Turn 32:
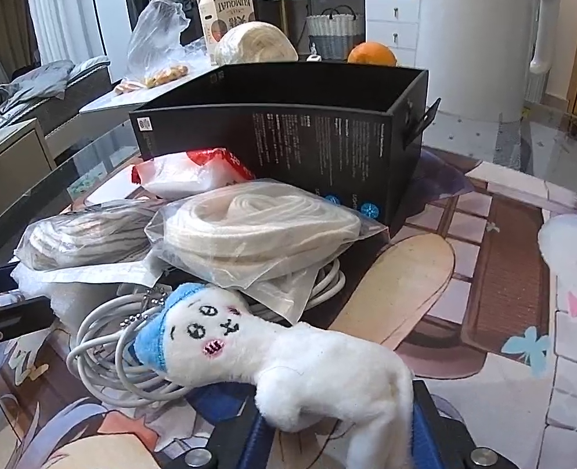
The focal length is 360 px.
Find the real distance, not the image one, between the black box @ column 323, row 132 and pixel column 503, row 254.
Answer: 0.12 m
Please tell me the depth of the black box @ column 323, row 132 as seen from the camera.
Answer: 0.17 m
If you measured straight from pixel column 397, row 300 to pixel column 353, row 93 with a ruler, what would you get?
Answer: 0.18 m
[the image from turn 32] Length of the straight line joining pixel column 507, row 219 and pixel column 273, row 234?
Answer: 0.16 m
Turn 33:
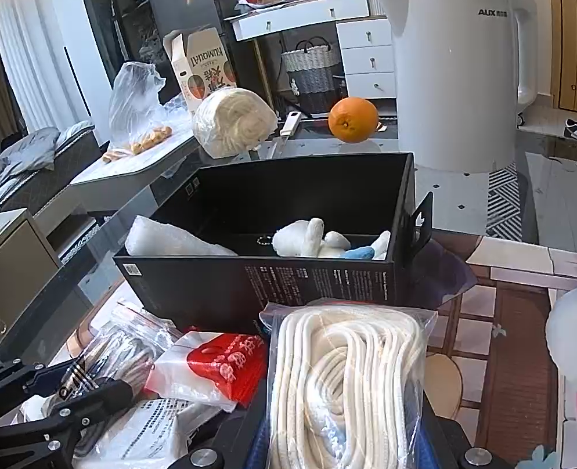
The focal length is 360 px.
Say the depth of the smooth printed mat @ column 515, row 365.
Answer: 0.16 m
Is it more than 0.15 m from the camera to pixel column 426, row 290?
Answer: yes
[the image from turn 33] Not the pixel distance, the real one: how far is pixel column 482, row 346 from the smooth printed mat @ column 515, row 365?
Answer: 0.02 m
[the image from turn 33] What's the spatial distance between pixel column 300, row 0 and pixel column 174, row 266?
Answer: 2.03 m
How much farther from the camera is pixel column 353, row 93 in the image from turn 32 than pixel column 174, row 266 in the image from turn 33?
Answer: 0.07 m
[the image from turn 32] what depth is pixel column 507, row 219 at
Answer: 0.20 m
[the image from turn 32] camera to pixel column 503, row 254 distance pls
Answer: 0.18 m
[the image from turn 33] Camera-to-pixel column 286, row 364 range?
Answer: 0.11 m
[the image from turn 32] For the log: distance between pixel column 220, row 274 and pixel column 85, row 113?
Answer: 1.40 m
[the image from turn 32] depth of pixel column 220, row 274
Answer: 0.13 m
